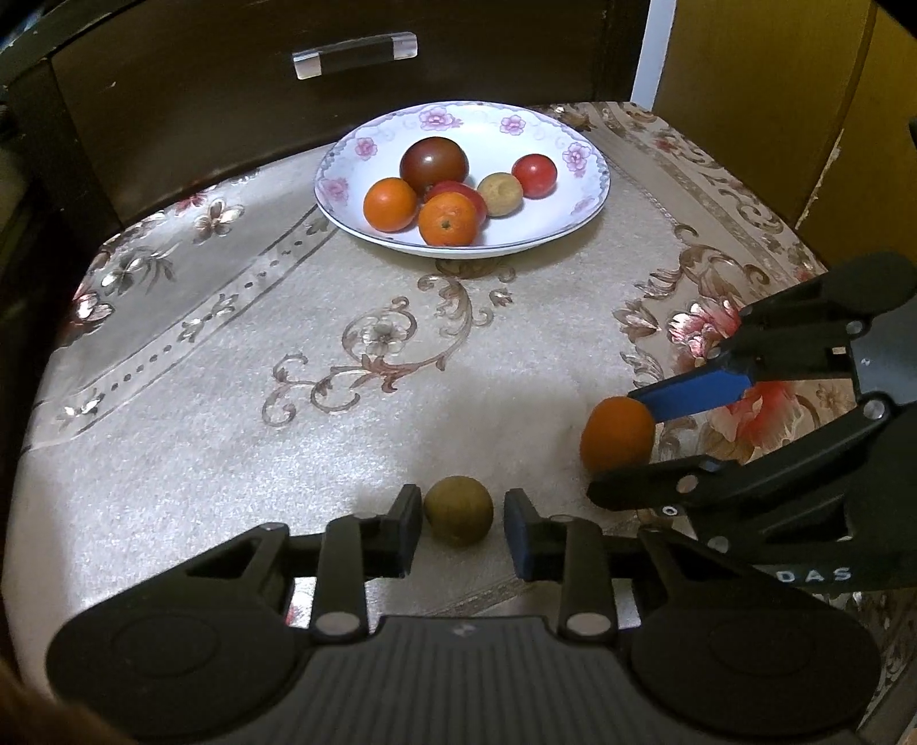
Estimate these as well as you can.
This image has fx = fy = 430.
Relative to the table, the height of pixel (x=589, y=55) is 68mm.
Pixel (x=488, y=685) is 109mm above the table.
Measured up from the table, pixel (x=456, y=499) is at 30mm.
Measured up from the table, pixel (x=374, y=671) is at 107mm.
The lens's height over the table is 168mm.
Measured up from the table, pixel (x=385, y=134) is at 24mm.
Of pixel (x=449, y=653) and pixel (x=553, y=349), pixel (x=449, y=653) is higher.
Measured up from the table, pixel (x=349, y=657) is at 105mm.
